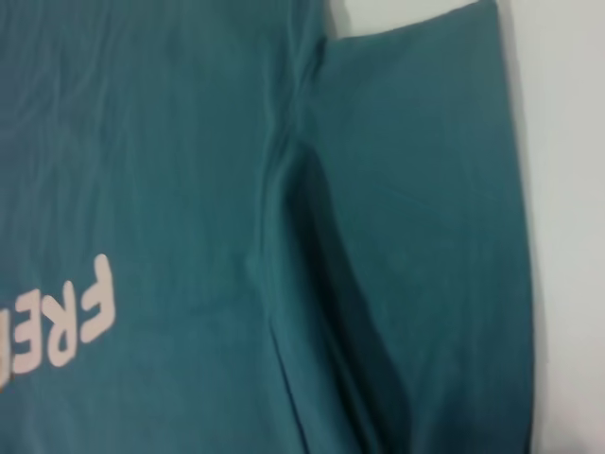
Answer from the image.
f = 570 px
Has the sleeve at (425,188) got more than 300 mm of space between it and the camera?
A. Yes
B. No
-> B. No
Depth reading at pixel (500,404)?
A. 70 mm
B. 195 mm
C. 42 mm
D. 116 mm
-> B. 195 mm
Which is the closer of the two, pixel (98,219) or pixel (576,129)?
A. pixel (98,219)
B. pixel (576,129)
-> B. pixel (576,129)
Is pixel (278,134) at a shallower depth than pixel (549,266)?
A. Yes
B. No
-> B. No
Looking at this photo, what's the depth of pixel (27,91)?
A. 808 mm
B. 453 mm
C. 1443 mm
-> B. 453 mm
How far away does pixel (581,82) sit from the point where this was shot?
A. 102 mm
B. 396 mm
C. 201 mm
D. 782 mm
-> C. 201 mm
